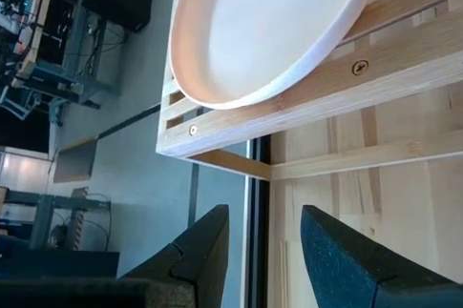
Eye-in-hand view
<question>Euclidean distance, fingertips → the pale plate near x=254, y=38?</question>
<answer>15.5 cm.</answer>
